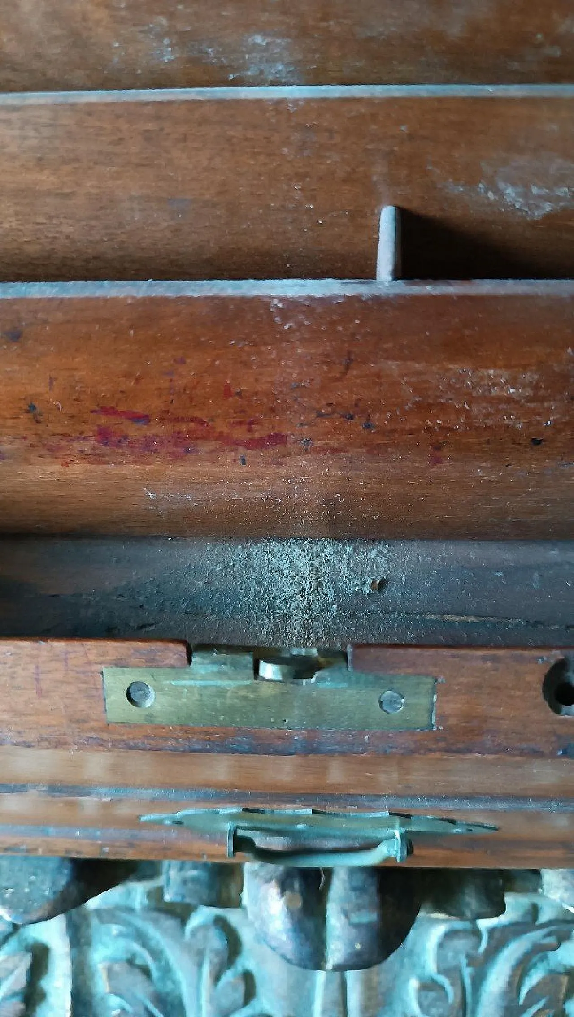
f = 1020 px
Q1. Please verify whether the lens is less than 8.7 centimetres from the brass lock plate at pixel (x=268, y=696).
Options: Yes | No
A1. No

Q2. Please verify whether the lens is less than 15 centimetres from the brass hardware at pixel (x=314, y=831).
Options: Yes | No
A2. No

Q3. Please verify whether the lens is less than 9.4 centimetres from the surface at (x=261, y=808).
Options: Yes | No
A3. No

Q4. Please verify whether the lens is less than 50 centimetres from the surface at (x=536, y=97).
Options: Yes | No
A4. Yes

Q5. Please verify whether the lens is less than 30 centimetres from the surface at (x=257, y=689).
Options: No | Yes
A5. Yes

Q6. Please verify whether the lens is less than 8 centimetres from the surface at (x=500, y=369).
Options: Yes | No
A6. No

